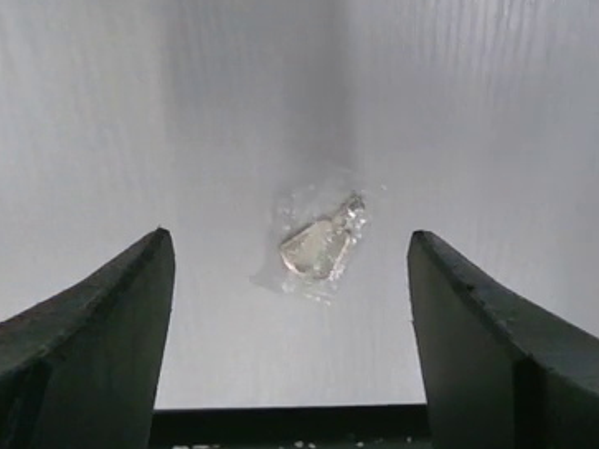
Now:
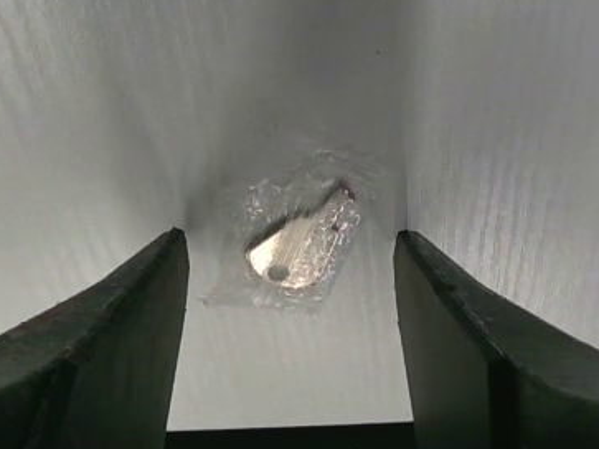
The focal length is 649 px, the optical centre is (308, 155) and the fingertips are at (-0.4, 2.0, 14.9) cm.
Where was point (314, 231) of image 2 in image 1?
[332, 232]
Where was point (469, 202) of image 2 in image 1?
[446, 213]
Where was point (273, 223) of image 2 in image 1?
[302, 224]
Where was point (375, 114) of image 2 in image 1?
[380, 145]
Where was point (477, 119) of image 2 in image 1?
[452, 152]
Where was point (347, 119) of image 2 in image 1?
[360, 147]
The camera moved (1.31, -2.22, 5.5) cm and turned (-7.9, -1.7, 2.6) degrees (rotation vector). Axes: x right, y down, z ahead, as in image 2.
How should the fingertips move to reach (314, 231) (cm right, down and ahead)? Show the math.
Match in image 1: (332, 232)
Lens distortion: small
With the camera's turn undone = (332, 232) rotated by (7.9, 1.7, -2.6) degrees = (353, 141)
Shift in y = 141 − 231 = -90 px
Pixels from centre = 141 − 155 = -14 px
Depth = (focal length × move down − pixels from centre × move ahead) ÷ shift = (649 × (-2.22) − (-14) × 5.5) ÷ (-90) = (-1440.78 − (-77)) ÷ (-90) = -1363.78 ÷ (-90) = 15.2 cm
Right of the camera = (x − centre x) × depth ÷ focal length = (314 − 308) × 15.2 ÷ 649 = 0.1 cm
Down from the camera = (y − centre y) × depth ÷ focal length = (231 − 155) × 15.2 ÷ 649 = 1.8 cm
From the fingertips = (right, down, depth) − fingertips = (0.1, 1.8, 15.2) − (-0.4, 2.0, 14.9) = (0.5, -0.2, 0.3) cm
Between the fingers? yes
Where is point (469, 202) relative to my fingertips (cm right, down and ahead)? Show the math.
Match in image 1: (446, 213)
Lens distortion: small
With the camera's turn undone = (446, 213) rotated by (7.9, 1.7, -2.6) degrees = (466, 117)
Shift in y = 117 − 202 = -85 px
Pixels from centre = 117 − 155 = -38 px
Depth = (focal length × move down − pixels from centre × move ahead) ÷ shift = (649 × (-2.22) − (-38) × 5.5) ÷ (-85) = (-1440.78 − (-209)) ÷ (-85) = -1231.78 ÷ (-85) = 14.5 cm
Right of the camera = (x − centre x) × depth ÷ focal length = (469 − 308) × 14.5 ÷ 649 = 3.6 cm
Down from the camera = (y − centre y) × depth ÷ focal length = (202 − 155) × 14.5 ÷ 649 = 1.1 cm
From the fingertips = (right, down, depth) − fingertips = (3.6, 1.1, 14.5) − (-0.4, 2.0, 14.9) = (4.0, -0.9, -0.4) cm
Between the fingers? maybe
